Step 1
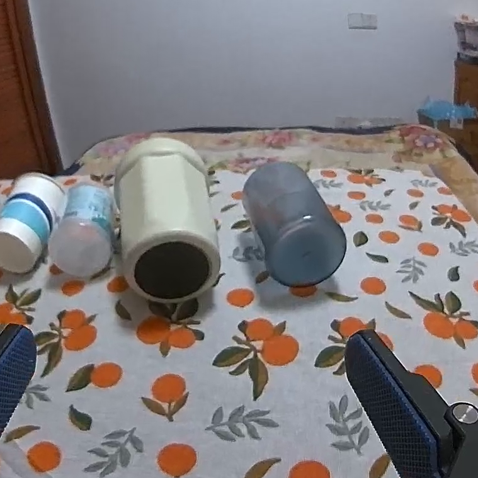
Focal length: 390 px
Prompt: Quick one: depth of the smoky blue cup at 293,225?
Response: It's about 10.5 inches away.

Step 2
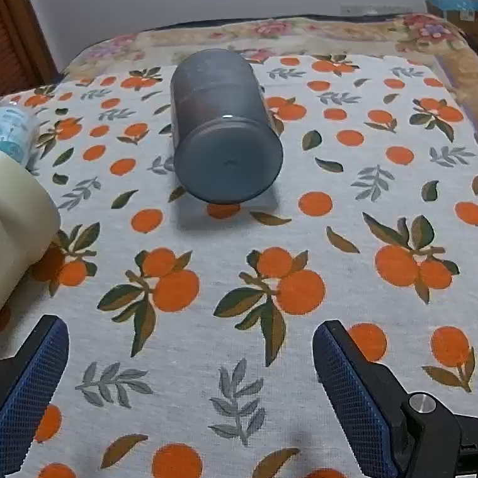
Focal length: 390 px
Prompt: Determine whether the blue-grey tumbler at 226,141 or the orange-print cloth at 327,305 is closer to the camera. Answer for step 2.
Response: Pretty sure it's the orange-print cloth.

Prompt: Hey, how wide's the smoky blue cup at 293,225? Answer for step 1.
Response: I'd estimate 2.3 inches.

